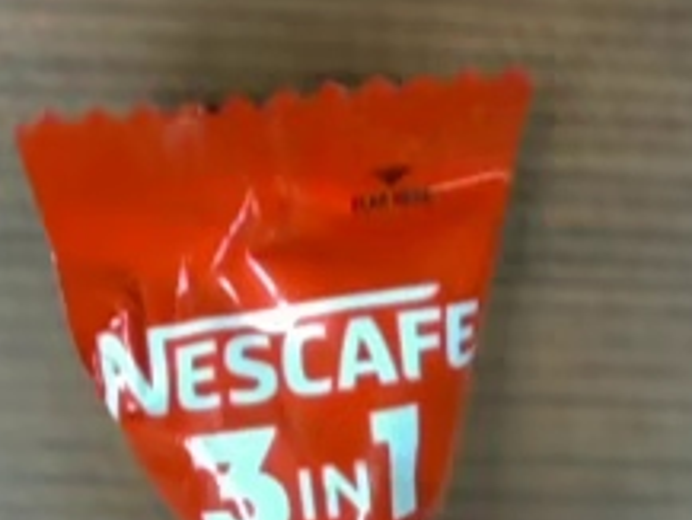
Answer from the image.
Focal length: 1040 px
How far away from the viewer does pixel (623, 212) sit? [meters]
0.087
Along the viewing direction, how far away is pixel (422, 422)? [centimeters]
7.5
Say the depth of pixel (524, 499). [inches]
3.7
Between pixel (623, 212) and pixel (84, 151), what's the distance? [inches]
1.7
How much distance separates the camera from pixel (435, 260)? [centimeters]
7.4
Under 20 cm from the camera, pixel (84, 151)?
Yes.
